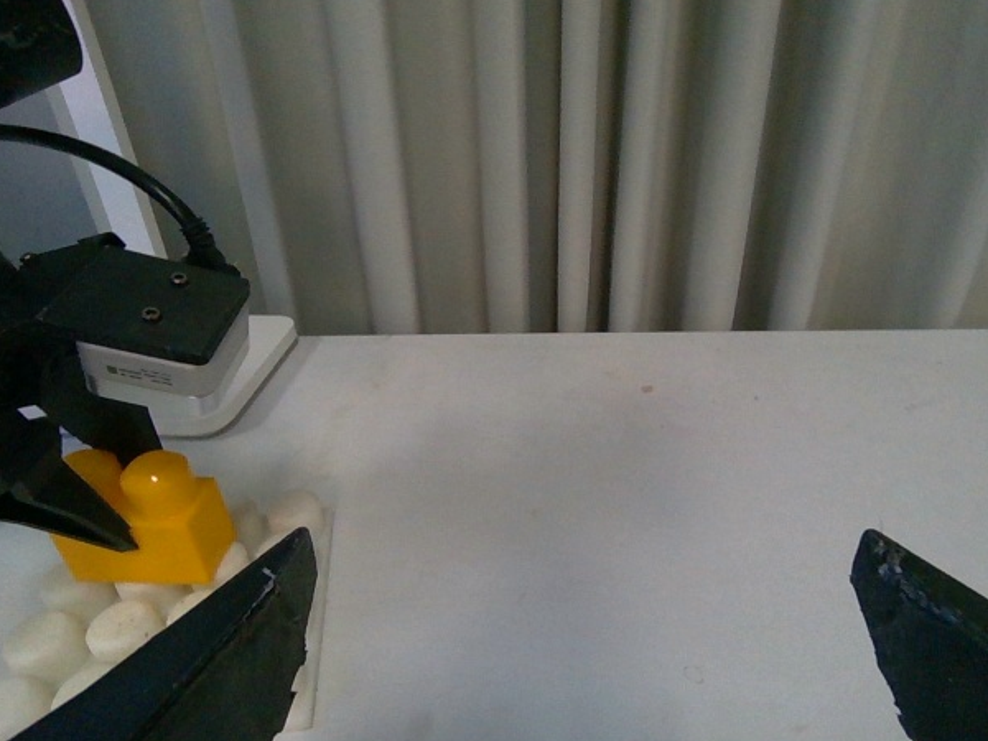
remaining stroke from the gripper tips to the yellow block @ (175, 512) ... 122 millimetres
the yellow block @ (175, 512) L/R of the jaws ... Left
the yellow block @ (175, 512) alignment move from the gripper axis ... Left: 143 millimetres, down: 97 millimetres
